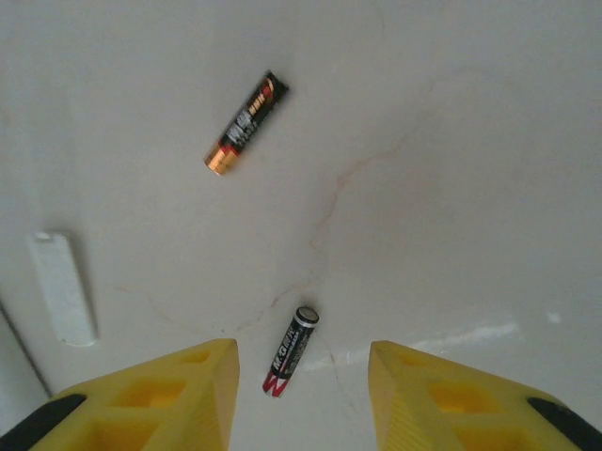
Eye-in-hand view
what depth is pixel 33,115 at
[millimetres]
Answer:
approx. 170 millimetres
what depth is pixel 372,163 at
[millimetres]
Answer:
approx. 136 millimetres
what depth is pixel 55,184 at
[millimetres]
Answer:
approx. 175 millimetres
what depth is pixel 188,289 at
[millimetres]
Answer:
approx. 168 millimetres
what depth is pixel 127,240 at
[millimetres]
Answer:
approx. 171 millimetres
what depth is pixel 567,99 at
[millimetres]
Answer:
approx. 116 millimetres
